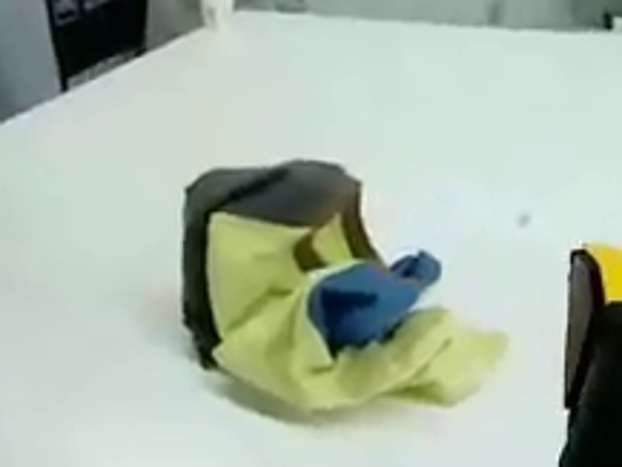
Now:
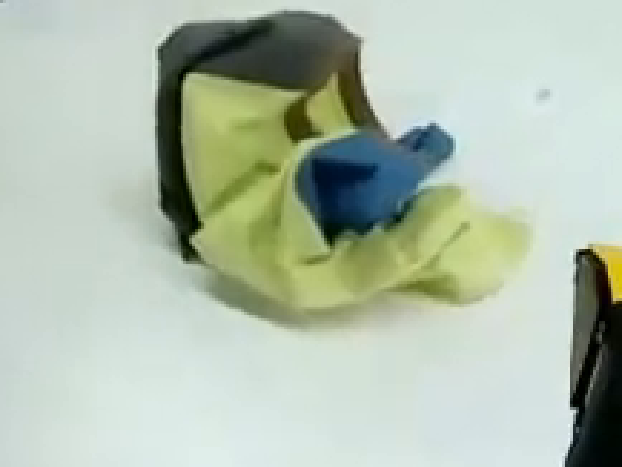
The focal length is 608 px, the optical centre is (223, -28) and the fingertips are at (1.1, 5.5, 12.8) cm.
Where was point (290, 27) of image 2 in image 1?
[302, 173]
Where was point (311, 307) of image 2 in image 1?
[316, 408]
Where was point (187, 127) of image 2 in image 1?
[212, 259]
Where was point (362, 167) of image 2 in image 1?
[362, 295]
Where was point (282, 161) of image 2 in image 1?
[293, 288]
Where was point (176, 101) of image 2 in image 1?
[202, 237]
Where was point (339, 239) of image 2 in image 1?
[341, 353]
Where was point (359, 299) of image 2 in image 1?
[358, 402]
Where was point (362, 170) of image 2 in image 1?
[362, 298]
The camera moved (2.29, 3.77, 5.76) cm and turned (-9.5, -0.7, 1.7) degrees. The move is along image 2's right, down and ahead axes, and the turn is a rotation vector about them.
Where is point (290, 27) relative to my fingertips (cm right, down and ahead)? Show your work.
In image 1: (302, 173)
Lens distortion: too large to triangulate
Depth by eye ≈ 36.7 cm
Right of the camera = (x − centre x) × depth / focal length = (290 − 223) × 36.7 / 608 = 4.0 cm
Down from the camera = (y − centre y) × depth / focal length = (27 − (-28)) × 36.7 / 608 = 3.3 cm
From the fingertips = (right, down, depth) − fingertips = (4.0, 3.3, 36.7) − (1.1, 5.5, 12.8) = (2.9, -2.2, 23.9) cm
Would the fingertips close on that exact spot? no
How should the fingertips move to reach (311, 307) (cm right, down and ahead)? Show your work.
In image 1: (316, 408)
Lens distortion: too large to triangulate
Depth by eye ≈ 29.5 cm
Right of the camera ≈ 4.8 cm
Down from the camera ≈ 18.4 cm
From the fingertips = (right, down, depth) − fingertips = (4.8, 18.4, 29.5) − (1.1, 5.5, 12.8) = (3.7, 12.9, 16.7) cm
Would the fingertips close on that exact spot? no
